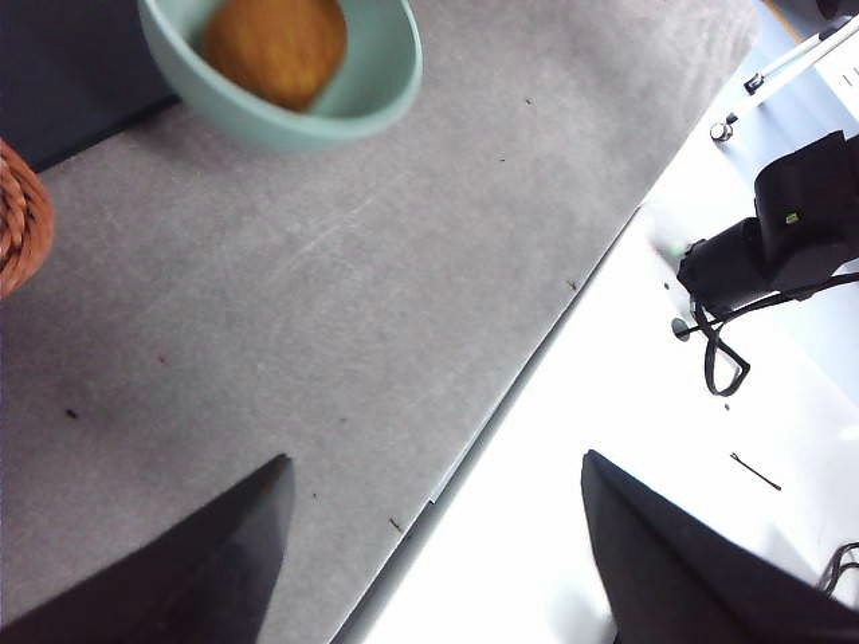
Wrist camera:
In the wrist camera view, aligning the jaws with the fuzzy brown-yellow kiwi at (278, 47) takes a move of 0.080 m to the left and 0.092 m up.
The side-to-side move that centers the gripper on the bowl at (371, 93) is 0.038 m to the left.
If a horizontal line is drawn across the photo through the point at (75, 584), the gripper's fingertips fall above it.
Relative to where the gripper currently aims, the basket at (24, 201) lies 0.152 m to the left and 0.034 m up.
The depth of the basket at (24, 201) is 0.222 m.
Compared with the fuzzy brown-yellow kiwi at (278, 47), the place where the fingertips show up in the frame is lower.
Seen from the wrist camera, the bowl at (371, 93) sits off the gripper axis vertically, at 0.072 m up.
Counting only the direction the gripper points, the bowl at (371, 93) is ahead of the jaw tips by 0.249 m.
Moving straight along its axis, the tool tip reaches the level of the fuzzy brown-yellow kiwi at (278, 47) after 0.224 m.
